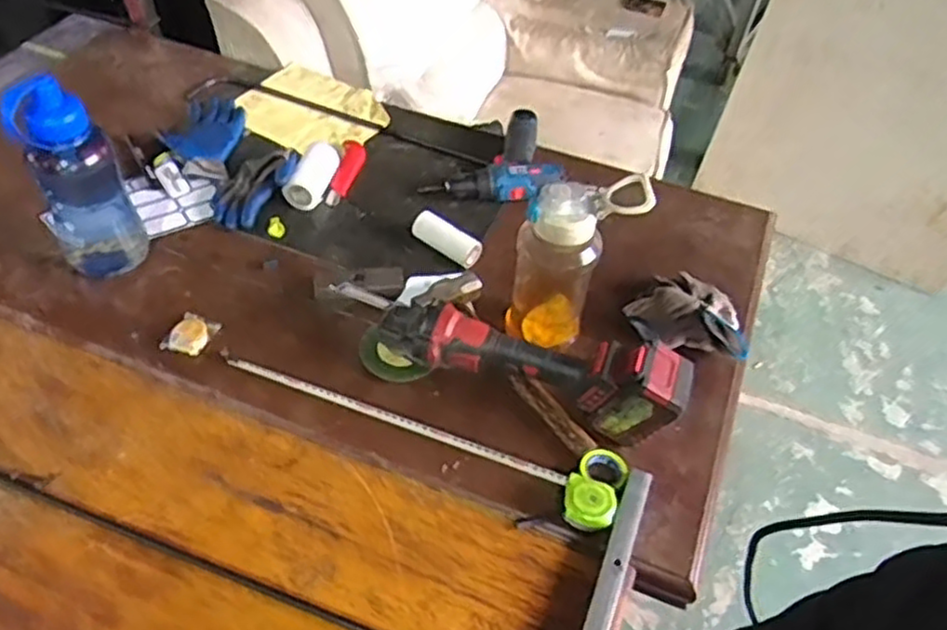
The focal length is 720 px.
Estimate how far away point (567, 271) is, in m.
0.825
